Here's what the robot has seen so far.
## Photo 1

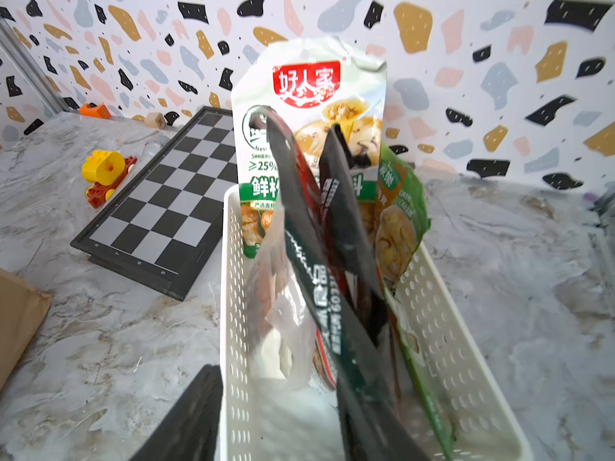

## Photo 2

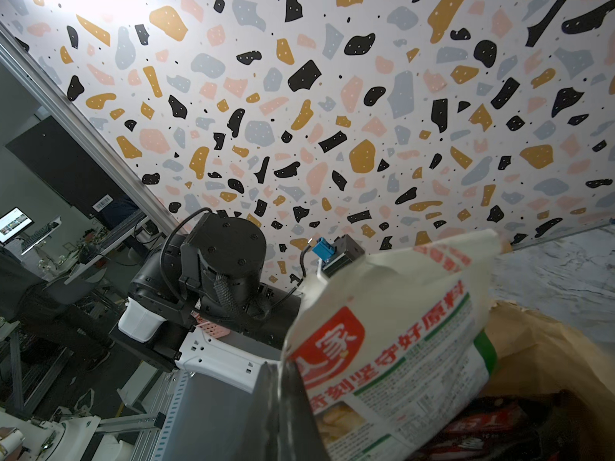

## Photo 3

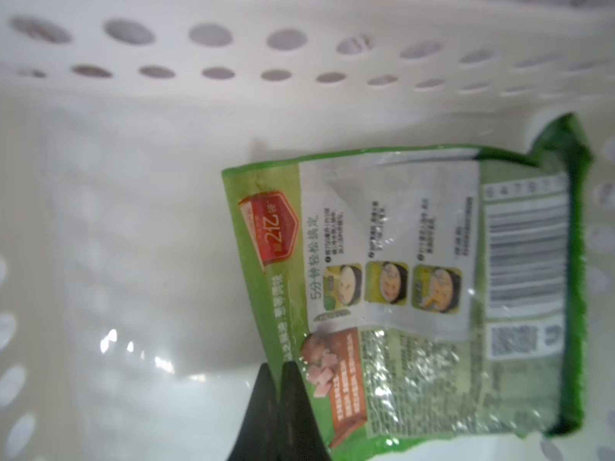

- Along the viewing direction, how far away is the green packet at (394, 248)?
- 10.1 cm
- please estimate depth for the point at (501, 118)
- 9.9 cm
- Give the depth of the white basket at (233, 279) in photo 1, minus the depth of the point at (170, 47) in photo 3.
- 23.0 cm
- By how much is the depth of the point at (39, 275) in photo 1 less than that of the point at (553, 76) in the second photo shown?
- 11.7 cm
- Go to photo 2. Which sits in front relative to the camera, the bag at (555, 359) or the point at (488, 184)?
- The bag at (555, 359)
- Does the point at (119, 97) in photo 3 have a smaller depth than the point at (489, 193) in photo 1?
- Yes
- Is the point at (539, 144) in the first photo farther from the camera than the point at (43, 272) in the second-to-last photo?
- No
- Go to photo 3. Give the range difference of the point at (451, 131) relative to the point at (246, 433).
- 3.6 cm
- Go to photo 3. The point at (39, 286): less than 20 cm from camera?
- Yes
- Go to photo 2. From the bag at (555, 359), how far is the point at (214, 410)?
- 66.3 cm
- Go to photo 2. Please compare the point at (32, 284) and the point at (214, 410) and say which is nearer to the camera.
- The point at (214, 410)
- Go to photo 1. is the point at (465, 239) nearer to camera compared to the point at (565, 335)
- No
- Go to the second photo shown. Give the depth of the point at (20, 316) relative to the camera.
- 178.9 cm
